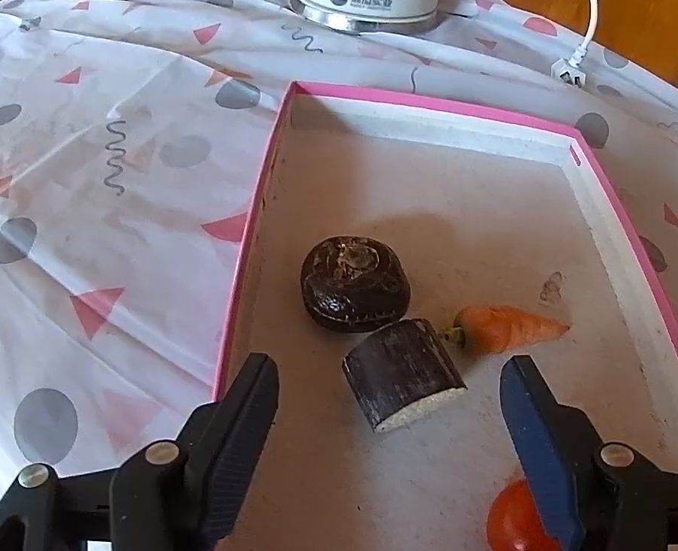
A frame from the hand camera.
point (661, 401) to the red tomato at (514, 525) depth separation	1.8 inches
deeper object, the pink-rimmed tray at (608, 198) vs the dark round fruit at (354, 284)	the pink-rimmed tray
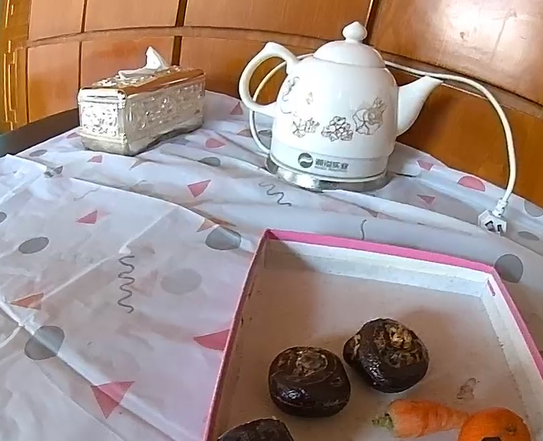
the silver tissue box at (141, 107) to the pink-rimmed tray at (516, 361) depth separation	11.7 inches
deeper object, the small carrot at (423, 417) vs point (318, 24)	point (318, 24)
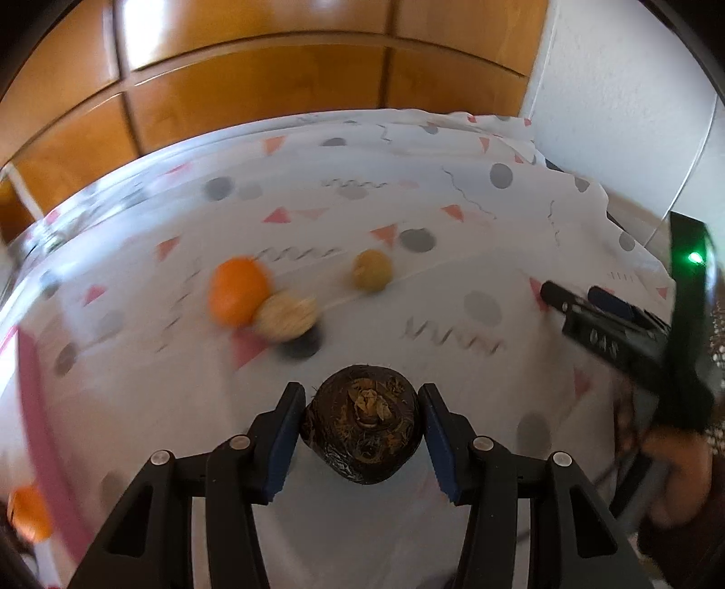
the tabletop at (453, 281) to the dark fruit at (363, 430) depth separation	3.9 inches
deeper object, point (315, 289) vs point (245, 176)	point (245, 176)
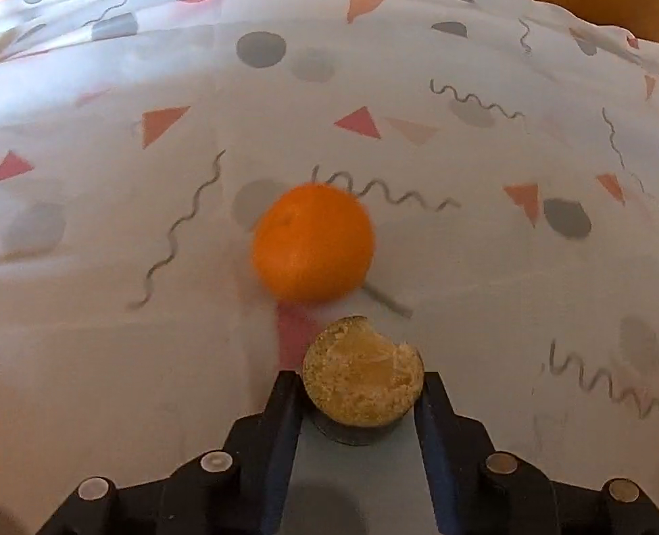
the patterned cloth at (495, 223) to the orange at (314, 251) depth separation	2.2 inches
deeper object, point (216, 414) vs point (591, 128)	point (591, 128)
